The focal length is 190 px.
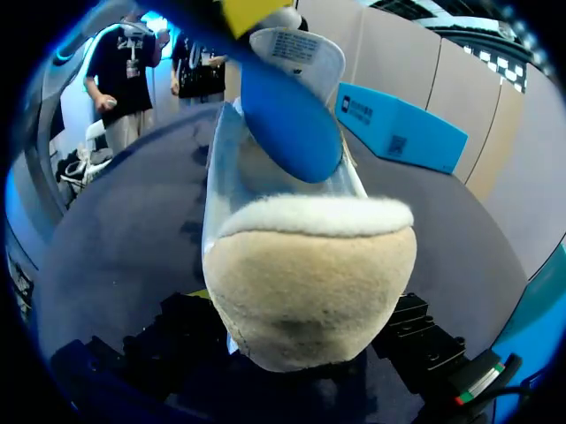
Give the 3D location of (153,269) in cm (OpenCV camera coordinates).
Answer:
(-13.0, 4.8, 12.9)

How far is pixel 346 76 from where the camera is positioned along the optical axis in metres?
1.334

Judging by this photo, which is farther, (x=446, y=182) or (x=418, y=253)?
(x=446, y=182)

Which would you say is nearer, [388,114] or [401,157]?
[388,114]

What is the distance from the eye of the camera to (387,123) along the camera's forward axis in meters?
0.318

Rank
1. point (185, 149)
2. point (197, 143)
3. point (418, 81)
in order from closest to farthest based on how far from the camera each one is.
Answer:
point (185, 149) → point (197, 143) → point (418, 81)

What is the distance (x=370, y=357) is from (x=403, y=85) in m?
2.035

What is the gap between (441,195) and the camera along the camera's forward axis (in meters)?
0.297

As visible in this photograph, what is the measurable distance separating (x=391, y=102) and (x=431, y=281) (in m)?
0.337

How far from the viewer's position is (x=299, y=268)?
44 mm

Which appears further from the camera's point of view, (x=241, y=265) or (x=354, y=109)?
(x=354, y=109)

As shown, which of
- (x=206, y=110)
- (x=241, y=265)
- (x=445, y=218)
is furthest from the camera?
(x=206, y=110)

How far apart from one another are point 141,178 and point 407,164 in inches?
21.40

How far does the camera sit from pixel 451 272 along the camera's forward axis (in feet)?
0.529

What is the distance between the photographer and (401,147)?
1.133ft

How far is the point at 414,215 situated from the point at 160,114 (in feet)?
7.200

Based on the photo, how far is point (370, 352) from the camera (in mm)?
101

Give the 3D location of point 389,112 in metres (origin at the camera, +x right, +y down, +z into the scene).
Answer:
(0.193, -0.215, 0.303)

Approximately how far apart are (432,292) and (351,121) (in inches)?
19.28

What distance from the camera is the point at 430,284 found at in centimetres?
15.0

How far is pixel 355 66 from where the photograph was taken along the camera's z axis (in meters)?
1.246

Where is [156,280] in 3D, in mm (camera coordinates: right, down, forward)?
(-122, 55, 122)

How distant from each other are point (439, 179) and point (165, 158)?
0.605m
